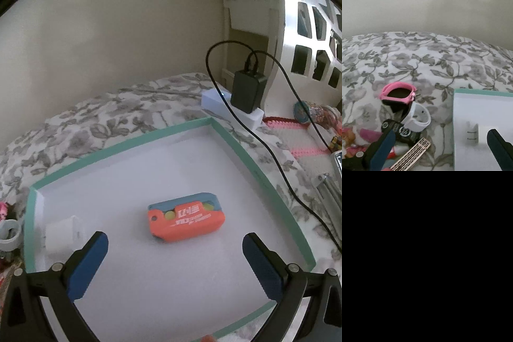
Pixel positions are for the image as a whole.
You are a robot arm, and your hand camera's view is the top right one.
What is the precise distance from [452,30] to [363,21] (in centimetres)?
42.7

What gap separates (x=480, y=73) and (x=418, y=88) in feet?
0.552

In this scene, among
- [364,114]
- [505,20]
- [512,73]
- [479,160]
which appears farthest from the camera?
[505,20]

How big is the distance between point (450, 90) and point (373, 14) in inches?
19.45

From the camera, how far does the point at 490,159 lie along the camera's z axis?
152 millimetres

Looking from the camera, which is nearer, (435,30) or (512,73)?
(512,73)

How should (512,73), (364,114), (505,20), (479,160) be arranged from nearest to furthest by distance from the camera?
1. (479,160)
2. (364,114)
3. (512,73)
4. (505,20)

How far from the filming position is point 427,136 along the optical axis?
0.625 feet

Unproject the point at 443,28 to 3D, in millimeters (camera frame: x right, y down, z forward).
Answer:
(62, -245, 447)

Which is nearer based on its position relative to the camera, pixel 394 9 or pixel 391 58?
pixel 391 58

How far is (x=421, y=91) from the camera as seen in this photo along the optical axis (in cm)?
25.2

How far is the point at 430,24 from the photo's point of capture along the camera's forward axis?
0.445 meters

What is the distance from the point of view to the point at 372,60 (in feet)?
1.058

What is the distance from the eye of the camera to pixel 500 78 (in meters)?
0.281

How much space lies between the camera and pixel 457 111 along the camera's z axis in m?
0.218

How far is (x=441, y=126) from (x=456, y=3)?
1.424ft

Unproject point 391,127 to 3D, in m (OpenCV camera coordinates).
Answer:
(-0.061, 0.067, 0.177)

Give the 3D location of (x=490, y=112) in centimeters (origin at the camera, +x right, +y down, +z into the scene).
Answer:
(13.3, 5.6, 21.4)

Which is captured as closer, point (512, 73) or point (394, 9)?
point (512, 73)

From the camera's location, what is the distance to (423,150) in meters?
0.158

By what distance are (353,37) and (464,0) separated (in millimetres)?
528

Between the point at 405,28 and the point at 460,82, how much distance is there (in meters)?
0.365

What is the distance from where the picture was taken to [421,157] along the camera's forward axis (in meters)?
0.165
